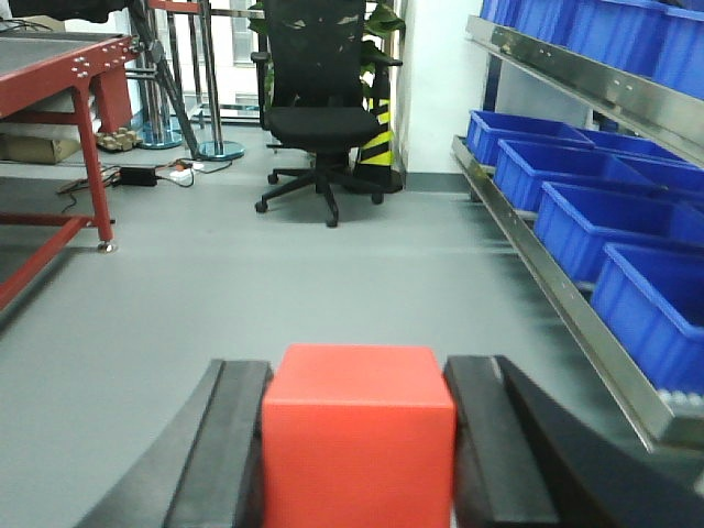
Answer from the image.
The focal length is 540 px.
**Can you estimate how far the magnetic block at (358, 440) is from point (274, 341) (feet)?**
5.5

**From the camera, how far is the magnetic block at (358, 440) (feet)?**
0.3

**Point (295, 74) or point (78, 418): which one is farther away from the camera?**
point (295, 74)

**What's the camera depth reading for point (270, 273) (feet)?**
6.9

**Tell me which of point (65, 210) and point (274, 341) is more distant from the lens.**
point (65, 210)

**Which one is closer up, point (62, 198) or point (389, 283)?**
point (389, 283)

